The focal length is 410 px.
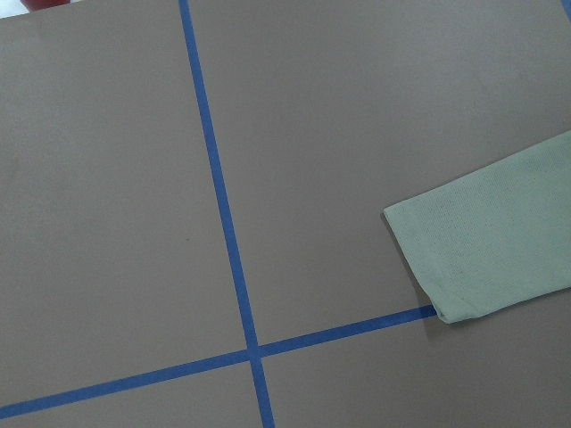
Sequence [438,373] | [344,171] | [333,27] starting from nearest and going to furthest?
1. [438,373]
2. [344,171]
3. [333,27]

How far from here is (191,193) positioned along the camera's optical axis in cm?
40.0

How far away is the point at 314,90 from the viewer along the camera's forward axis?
423mm

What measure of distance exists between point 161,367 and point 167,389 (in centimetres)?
1.9

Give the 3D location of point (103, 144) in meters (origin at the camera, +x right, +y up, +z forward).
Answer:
(-0.182, 0.071, 0.413)

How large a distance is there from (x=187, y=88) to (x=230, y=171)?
0.101 metres

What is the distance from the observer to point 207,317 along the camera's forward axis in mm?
374

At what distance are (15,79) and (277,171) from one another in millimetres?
292

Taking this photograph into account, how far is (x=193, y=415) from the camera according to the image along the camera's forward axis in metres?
0.356

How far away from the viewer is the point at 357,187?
0.399m

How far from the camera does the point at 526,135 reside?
0.408 metres

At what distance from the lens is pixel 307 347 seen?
1.203ft

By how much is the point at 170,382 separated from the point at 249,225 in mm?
155

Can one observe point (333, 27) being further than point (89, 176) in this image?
Yes

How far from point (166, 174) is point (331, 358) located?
0.231 meters

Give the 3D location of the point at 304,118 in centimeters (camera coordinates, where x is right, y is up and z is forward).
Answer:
(1.9, 9.9, 41.6)

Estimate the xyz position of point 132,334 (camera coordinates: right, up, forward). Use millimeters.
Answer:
(-137, -106, 372)

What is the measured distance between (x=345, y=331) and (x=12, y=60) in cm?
44.0

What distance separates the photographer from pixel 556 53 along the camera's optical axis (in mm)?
427

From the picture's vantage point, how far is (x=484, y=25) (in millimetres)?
436

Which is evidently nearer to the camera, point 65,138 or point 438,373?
point 438,373

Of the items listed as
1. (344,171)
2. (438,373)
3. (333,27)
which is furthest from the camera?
(333,27)

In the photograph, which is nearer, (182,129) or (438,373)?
(438,373)
